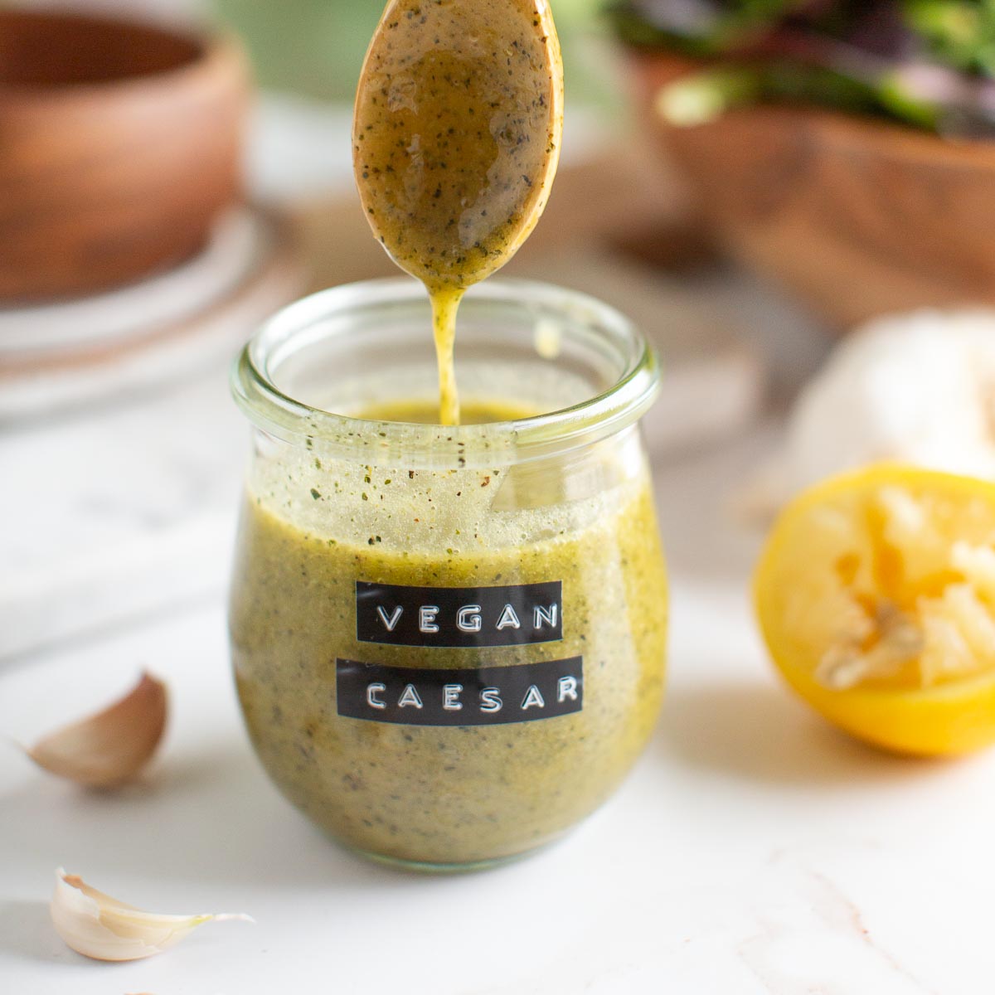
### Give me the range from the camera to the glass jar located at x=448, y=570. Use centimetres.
29.3

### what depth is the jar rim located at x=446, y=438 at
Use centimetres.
28.9

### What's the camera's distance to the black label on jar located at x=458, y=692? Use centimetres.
29.6

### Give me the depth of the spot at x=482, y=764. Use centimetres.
30.1

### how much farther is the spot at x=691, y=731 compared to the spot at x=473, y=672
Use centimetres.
6.5

